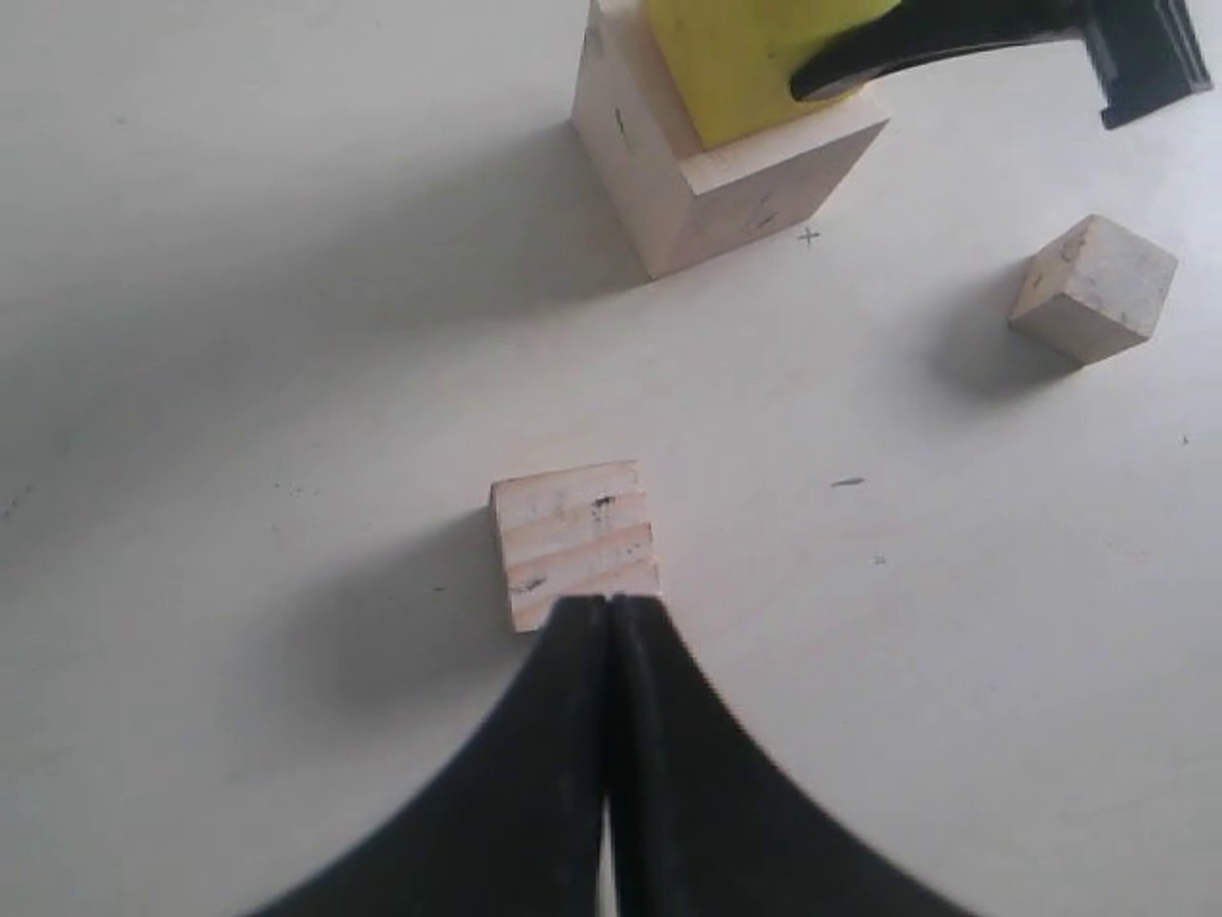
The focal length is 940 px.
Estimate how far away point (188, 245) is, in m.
0.361
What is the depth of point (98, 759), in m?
0.314
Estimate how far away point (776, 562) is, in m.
0.361
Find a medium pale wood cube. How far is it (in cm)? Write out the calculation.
Position in the image: (575, 533)
Opposite edges: (502, 558), (649, 530)
Apparent size = √((649 - 502)² + (558 - 530)²) = 150 px
True size ≈ 4.8 cm
Depth = focal length · true size / apparent size = 940 · 4.8 / 150 = 30.1 cm
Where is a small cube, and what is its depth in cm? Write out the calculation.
Position in the image: (1096, 287)
Opposite edges: (1064, 352), (1127, 232)
Apparent size = √((1127 - 1064)² + (352 - 232)²) = 136 px
True size ≈ 5.2 cm
Depth = focal length · true size / apparent size = 940 · 5.2 / 136 = 35.9 cm
